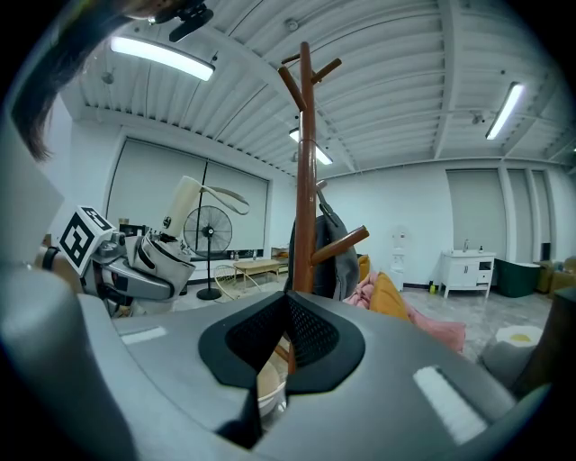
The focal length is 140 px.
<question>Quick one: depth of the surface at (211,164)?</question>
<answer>About 250.9 centimetres.</answer>
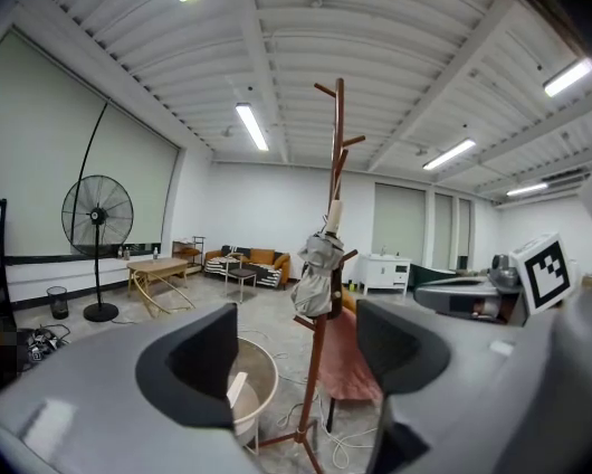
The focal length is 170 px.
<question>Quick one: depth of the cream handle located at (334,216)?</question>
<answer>About 44.2 centimetres.</answer>
